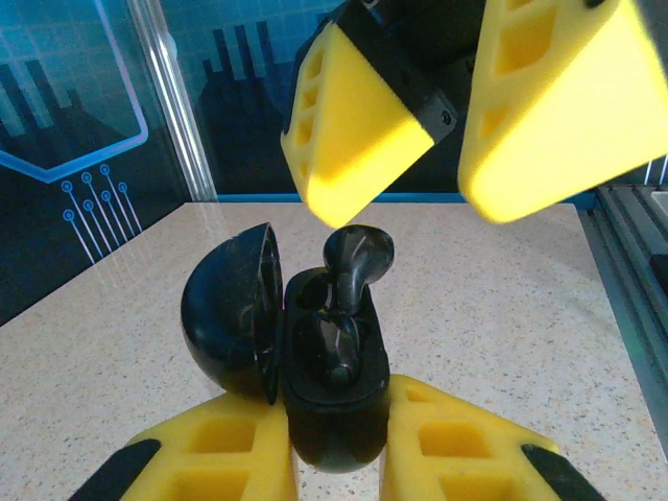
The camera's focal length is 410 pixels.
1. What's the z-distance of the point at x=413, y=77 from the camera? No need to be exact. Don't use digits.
Six inches.
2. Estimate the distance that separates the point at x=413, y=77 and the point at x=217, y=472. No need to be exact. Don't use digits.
Six inches.
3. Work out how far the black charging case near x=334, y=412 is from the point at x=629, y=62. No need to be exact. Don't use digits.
Three inches.
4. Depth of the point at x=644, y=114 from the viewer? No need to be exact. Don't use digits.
Three inches.
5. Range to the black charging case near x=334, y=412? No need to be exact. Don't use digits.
Three inches.
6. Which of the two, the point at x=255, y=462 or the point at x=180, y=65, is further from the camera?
The point at x=180, y=65.
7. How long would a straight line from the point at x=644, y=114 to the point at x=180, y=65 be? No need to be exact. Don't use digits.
Thirty-three inches.
